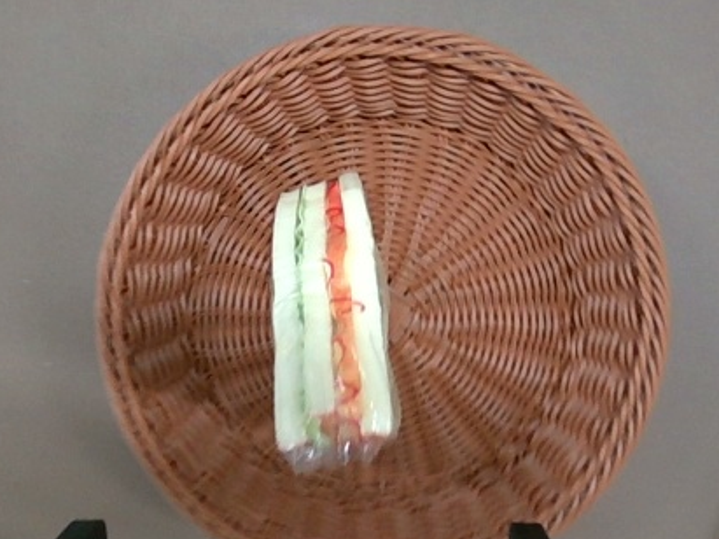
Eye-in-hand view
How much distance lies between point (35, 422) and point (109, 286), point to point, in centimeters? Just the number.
12.2

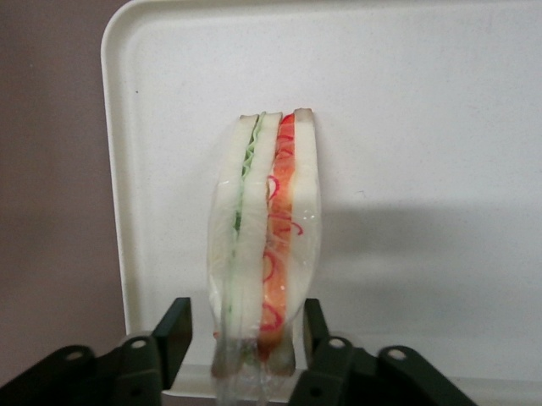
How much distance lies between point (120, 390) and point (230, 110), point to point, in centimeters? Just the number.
16.8

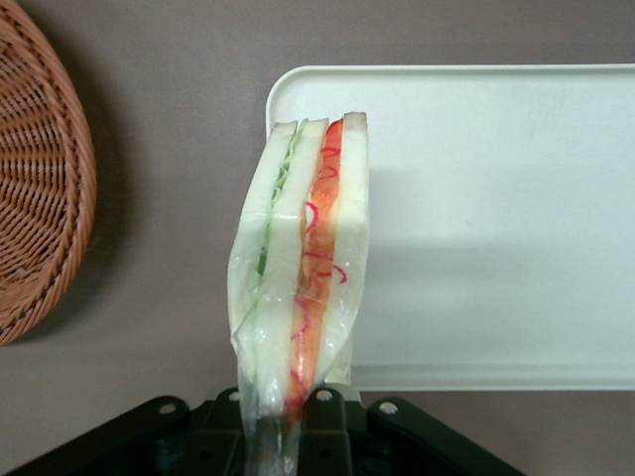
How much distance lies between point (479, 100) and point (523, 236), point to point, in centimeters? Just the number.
11.6

